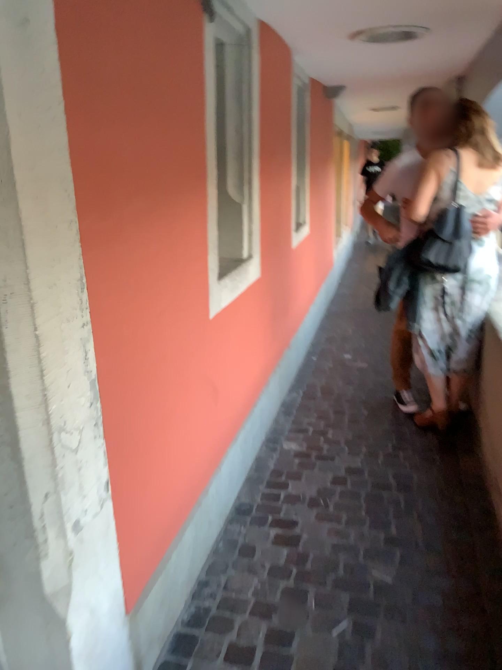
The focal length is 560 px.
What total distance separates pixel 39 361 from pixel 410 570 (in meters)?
1.53

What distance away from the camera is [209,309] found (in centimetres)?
213

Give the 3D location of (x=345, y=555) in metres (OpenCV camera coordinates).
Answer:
(0.35, 0.83, 2.05)

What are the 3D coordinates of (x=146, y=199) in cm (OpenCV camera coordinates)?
(-28, -34, 149)

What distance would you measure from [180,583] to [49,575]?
736mm

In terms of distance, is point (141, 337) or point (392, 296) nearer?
point (141, 337)

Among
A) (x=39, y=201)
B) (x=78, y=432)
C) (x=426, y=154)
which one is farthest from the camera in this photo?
(x=426, y=154)

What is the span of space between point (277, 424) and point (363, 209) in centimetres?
129

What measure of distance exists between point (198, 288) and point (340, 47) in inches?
80.2

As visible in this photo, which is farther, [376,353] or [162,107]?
[376,353]

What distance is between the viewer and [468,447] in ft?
9.24

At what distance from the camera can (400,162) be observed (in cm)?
294

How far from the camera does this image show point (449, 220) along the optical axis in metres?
2.73

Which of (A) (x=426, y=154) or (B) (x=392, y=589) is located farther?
(A) (x=426, y=154)

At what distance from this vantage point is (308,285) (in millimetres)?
4602

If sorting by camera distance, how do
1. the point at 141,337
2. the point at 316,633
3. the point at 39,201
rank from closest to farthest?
the point at 39,201
the point at 141,337
the point at 316,633

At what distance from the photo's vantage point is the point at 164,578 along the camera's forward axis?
5.66 feet

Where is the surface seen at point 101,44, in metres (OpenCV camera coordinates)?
(-0.33, -0.63, 1.24)

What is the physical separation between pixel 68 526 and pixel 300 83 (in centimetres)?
364

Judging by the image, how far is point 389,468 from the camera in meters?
2.64

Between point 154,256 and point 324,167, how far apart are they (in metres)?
3.73

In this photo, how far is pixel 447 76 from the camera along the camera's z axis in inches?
163

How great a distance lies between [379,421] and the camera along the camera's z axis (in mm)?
3145
